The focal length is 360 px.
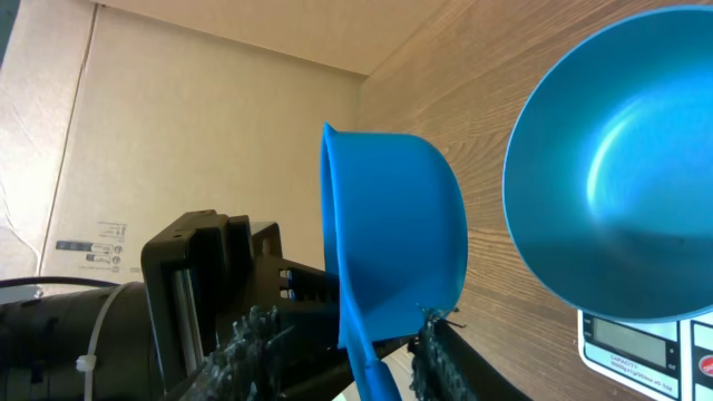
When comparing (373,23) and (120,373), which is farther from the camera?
(373,23)

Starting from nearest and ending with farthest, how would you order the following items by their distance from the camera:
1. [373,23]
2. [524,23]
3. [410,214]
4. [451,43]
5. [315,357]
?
[410,214] < [315,357] < [524,23] < [451,43] < [373,23]

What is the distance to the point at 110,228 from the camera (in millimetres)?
794

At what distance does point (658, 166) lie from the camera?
0.238m

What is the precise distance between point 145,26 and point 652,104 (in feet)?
2.983

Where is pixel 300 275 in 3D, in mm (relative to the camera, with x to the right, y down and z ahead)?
(-24, 35, 165)

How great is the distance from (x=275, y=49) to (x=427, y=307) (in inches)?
32.52

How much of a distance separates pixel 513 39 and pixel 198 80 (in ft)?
2.227

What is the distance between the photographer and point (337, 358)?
0.135m

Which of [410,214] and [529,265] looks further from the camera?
[529,265]

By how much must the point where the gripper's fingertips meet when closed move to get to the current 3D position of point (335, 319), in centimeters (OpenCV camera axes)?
(-0.6, 0.7, 3.2)

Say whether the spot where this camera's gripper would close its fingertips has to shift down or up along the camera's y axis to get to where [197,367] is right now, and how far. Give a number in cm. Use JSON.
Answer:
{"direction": "down", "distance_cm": 1.8}

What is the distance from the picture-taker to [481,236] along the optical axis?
455 mm

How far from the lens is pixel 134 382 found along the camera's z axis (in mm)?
115

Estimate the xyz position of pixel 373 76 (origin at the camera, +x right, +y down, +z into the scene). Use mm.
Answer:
(52, -308, 912)

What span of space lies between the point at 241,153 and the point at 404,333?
32.38 inches

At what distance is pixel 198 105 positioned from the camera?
0.833 meters

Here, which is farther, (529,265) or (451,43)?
(451,43)

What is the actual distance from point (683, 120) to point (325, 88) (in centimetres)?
80.4

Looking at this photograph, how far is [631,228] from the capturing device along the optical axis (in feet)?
0.820

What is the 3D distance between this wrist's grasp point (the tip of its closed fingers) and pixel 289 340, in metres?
0.032

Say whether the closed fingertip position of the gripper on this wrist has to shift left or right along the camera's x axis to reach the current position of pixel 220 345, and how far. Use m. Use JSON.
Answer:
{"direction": "left", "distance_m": 0.043}

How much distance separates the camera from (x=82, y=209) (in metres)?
0.774

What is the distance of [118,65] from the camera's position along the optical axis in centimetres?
77.4

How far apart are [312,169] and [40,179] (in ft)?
1.907

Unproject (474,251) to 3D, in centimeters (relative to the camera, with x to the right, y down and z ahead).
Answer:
(15.6, 6.8, 46.6)

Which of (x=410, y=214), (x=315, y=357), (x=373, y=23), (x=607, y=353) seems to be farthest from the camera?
(x=373, y=23)
